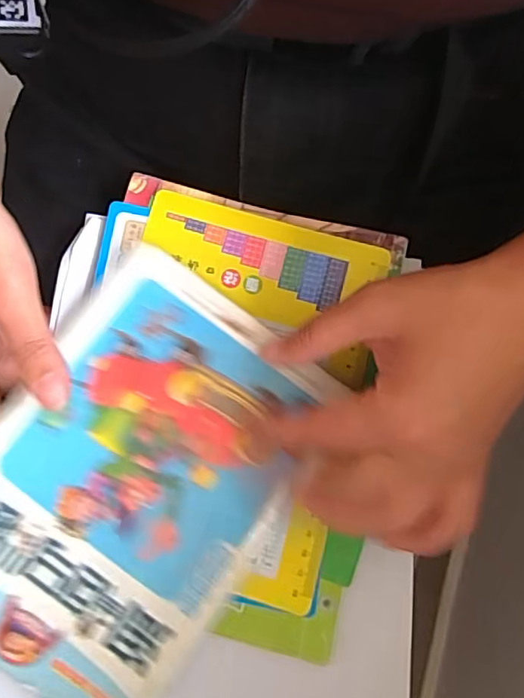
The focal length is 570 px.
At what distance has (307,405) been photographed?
1.035 ft

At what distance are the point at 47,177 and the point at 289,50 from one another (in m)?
0.174

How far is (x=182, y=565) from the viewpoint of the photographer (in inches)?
12.02

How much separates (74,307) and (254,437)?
0.402 ft

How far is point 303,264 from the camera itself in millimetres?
335

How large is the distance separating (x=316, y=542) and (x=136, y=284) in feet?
0.554

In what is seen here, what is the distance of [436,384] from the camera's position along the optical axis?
0.247 metres

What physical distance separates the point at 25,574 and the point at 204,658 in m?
0.116

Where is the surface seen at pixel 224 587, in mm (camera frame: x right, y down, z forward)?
(-20, 120, 309)

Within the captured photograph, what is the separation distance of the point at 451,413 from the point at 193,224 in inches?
6.89

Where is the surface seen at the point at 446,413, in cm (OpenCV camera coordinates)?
(7.5, 2.5, 24.7)

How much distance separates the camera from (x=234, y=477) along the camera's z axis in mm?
311

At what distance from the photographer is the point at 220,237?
1.090ft

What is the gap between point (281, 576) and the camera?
1.060 ft

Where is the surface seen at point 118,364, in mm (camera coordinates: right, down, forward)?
(-77, 8, 305)

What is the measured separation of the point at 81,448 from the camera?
0.982 ft

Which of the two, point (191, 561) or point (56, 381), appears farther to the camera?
point (191, 561)

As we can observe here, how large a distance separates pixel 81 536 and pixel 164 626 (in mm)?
62

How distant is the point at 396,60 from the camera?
28.1cm

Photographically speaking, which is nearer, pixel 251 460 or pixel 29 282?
pixel 29 282
